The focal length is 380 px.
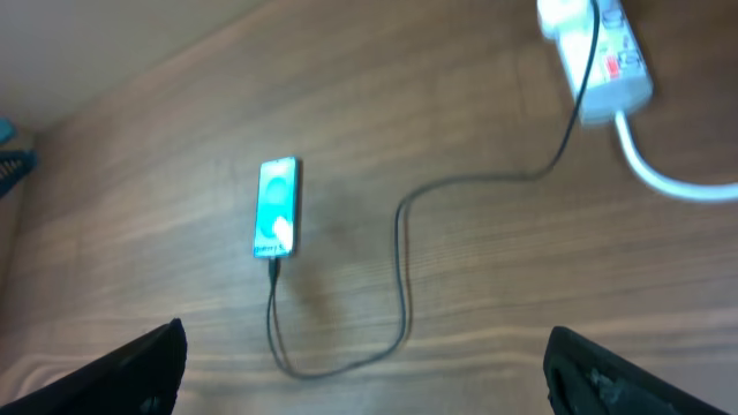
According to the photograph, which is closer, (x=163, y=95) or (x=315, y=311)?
(x=315, y=311)

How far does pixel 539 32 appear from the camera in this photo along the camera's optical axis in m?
0.454

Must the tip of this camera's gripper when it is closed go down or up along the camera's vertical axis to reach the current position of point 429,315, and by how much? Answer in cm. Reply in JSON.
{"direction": "down", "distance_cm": 8.8}

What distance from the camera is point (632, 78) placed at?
0.378m

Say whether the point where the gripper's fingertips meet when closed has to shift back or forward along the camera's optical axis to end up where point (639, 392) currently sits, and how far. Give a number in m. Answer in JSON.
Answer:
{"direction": "back", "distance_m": 0.031}

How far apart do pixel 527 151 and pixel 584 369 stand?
38.3cm

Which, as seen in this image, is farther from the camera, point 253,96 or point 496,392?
point 253,96

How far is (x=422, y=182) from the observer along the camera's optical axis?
0.466 meters

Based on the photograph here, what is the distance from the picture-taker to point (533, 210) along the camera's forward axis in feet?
1.325

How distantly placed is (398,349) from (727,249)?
324 millimetres

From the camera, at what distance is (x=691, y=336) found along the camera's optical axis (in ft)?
1.063

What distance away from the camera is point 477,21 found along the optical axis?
1.620ft

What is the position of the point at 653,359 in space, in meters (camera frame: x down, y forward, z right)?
(0.136, 0.330, 0.257)

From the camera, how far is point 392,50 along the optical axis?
54.0cm

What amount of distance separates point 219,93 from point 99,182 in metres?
0.337

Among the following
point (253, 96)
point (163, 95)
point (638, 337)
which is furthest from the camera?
point (163, 95)

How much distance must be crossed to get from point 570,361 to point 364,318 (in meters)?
0.385

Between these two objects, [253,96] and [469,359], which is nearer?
[469,359]

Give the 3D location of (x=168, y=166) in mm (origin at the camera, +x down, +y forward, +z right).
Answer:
(-73, 686, -362)

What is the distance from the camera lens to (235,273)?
552mm

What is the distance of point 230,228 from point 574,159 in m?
0.480

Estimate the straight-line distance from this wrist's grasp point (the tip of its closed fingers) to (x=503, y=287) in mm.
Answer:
340

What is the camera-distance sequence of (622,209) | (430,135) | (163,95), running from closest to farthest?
(622,209) < (430,135) < (163,95)

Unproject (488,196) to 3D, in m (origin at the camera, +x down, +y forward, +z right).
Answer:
(-0.011, 0.428, 0.141)

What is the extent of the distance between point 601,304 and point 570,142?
0.172 meters

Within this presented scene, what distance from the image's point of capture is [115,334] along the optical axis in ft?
2.059

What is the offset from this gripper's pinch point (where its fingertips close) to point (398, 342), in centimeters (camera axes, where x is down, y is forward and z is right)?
(12.2, 33.3, 3.8)
